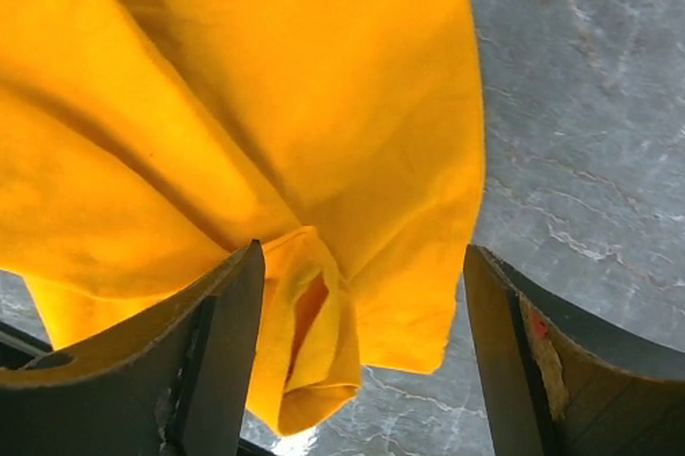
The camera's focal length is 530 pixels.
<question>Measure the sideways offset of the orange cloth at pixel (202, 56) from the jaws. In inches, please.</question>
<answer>From here, 2.4 inches to the left.</answer>
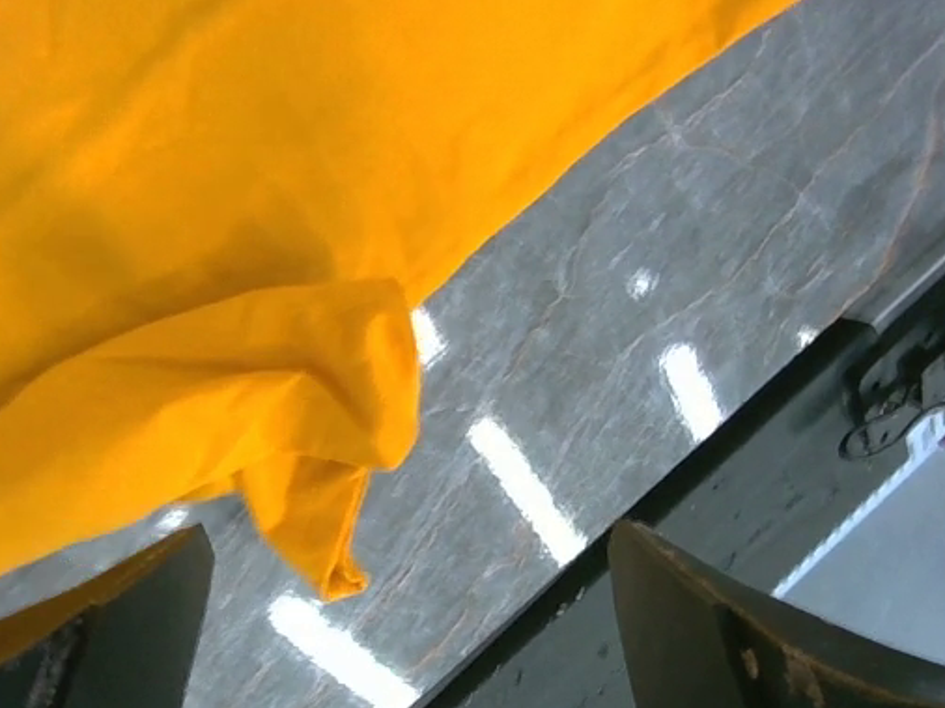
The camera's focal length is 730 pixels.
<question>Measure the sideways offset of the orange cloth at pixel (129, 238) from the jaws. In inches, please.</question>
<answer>From here, 3.0 inches to the left.</answer>
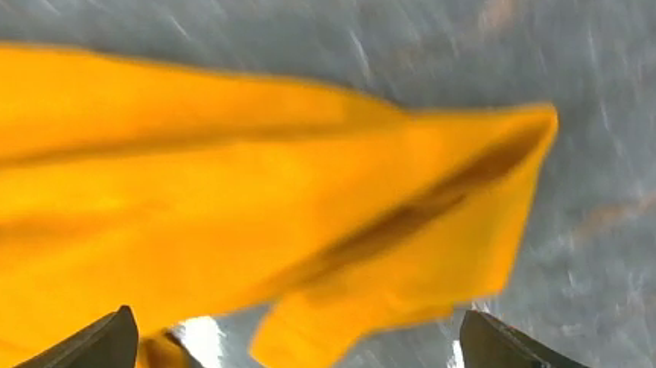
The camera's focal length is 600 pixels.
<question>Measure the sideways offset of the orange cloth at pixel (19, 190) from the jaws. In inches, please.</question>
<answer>From here, 4.5 inches to the left.</answer>
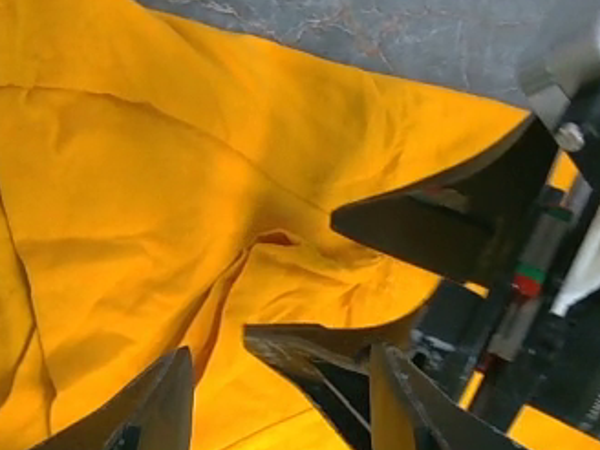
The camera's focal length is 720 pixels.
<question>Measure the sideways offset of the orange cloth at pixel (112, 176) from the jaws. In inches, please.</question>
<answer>From here, 2.5 inches to the left.</answer>
